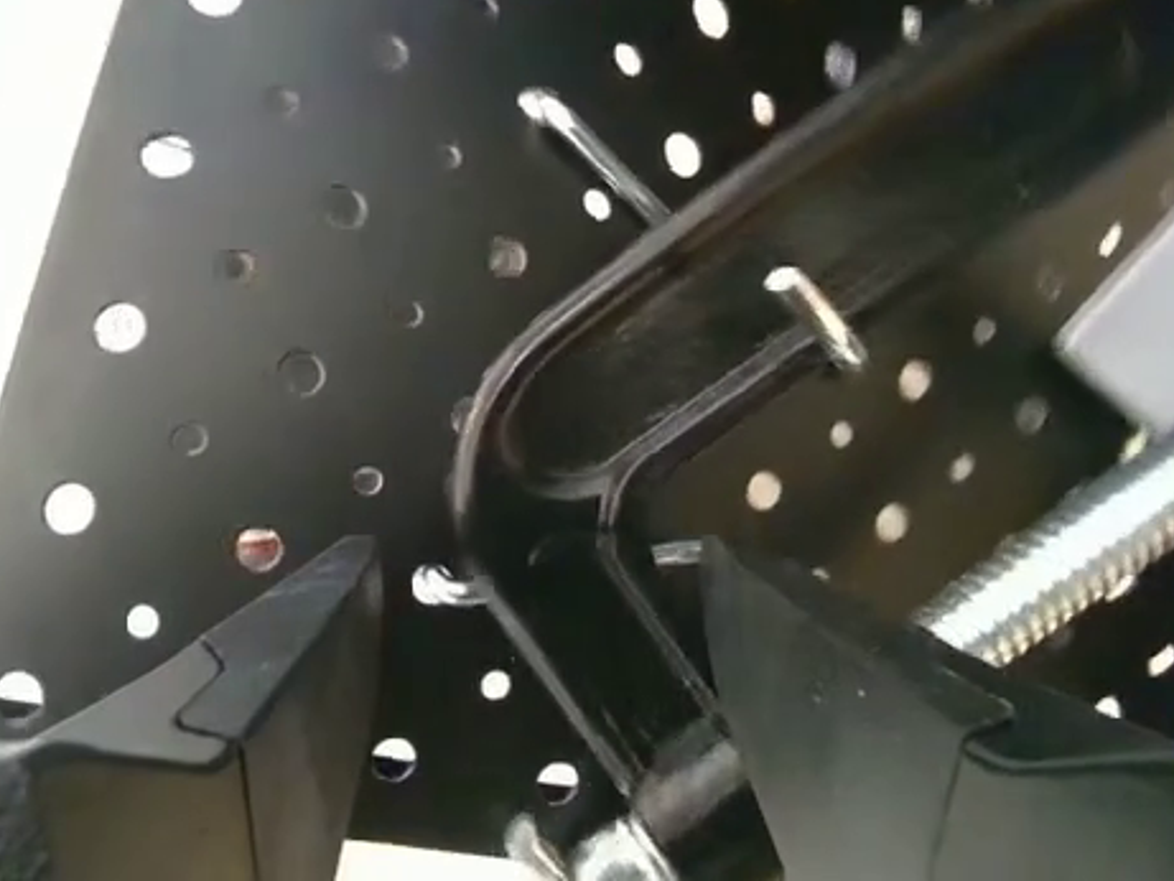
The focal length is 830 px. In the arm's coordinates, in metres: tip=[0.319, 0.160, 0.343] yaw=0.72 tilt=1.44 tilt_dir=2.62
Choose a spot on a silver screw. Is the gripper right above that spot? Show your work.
Silver screw: at (1139, 510)
Spot straight below the gripper: (556, 575)
Error right in the picture ≈ 0.036 m
Error up in the picture ≈ 0.003 m
Picture right, in the arm's axes = (cos(yaw), sin(yaw)) = (cos(0.72), sin(0.72)) = (0.752, 0.659)
Picture up, in the arm's axes = (-sin(yaw), cos(yaw)) = (-0.659, 0.752)
Move = error right × picture right + error up × picture up = 0.036 × (0.752, 0.659) + 0.003 × (-0.659, 0.752) = (0.025, 0.026) m
Goal = tip + move = (0.319, 0.160) + (0.025, 0.026) = (0.344, 0.186) m
Distance to move = √(0.025² + 0.026²) = 0.036 m
Lined up (within 0.02 m)? 0.036 ≥ 0.02, so no
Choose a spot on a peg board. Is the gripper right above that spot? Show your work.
Peg board: at (324, 220)
Spot straight below the gripper: (556, 575)
Error right in the picture ≈ 0.019 m, after correcting for the viewing angle (in raw pixels, the point is left of the landing spot)
Error up in the picture ≈ 0.035 m
Picture right, in the arm's axes = (cos(yaw), sin(yaw)) = (cos(0.72), sin(0.72)) = (0.752, 0.659)
Picture up, in the arm's axes = (-sin(yaw), cos(yaw)) = (-0.659, 0.752)
Move = error right × picture right + error up × picture up = 0.019 × (0.752, 0.659) + 0.035 × (-0.659, 0.752) = (-0.009, 0.039) m
Goal = tip + move = (0.319, 0.160) + (-0.009, 0.039) = (0.310, 0.199) m
Distance to move = √((-0.009)² + 0.039²) = 0.040 m
Lined up (within 0.02 m)? 0.040 ≥ 0.02, so no
